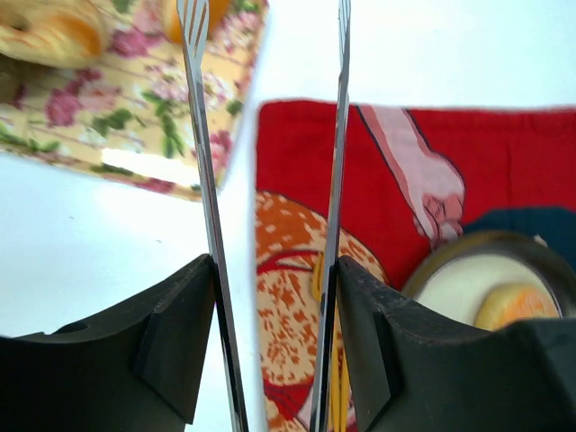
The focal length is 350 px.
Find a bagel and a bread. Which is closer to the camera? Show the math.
Bagel: pixel (57, 33), depth ~ 24.7 cm
Bread: pixel (513, 301), depth ~ 33.5 cm
Comparison: 24.7 < 33.5
Answer: bagel
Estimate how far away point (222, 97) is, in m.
0.331
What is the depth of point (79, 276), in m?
0.323
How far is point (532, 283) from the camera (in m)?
0.357
